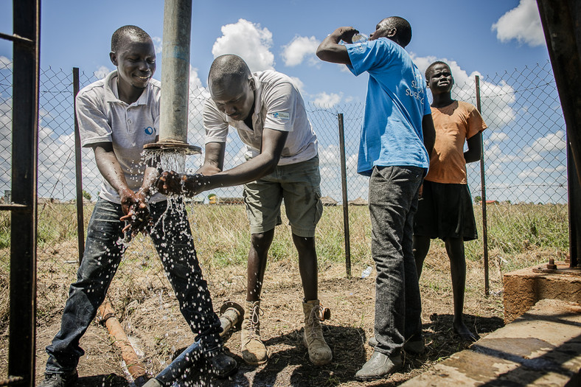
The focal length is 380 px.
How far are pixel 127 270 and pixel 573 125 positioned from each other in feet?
15.1

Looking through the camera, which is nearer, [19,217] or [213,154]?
[19,217]

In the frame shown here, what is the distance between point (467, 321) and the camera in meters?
3.09

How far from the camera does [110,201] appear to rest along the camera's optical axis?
91.0 inches

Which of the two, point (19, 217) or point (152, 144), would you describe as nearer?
point (19, 217)

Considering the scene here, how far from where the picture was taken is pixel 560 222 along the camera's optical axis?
18.4 feet

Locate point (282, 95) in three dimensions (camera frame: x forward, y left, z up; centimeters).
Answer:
(227, 5, 59)

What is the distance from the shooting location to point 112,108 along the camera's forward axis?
238 centimetres

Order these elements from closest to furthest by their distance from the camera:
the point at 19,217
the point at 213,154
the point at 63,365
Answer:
1. the point at 19,217
2. the point at 63,365
3. the point at 213,154

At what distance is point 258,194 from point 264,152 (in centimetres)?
63

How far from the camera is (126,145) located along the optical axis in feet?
7.87

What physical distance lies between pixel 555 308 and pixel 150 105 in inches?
105

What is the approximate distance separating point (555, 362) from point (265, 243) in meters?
1.74

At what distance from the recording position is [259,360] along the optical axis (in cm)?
244

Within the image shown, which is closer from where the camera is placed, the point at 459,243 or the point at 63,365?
the point at 63,365

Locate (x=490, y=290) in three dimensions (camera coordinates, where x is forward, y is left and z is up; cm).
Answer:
(391, -206, -100)

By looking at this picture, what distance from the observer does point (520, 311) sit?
2.49 m

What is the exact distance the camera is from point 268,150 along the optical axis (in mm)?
2123

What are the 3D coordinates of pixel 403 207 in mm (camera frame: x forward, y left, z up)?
(2156, -644, -80)

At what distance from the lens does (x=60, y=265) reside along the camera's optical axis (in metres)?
4.71

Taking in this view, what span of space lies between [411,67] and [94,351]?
2920mm

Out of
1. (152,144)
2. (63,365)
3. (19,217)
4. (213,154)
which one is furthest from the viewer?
(213,154)

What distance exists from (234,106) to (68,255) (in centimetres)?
439
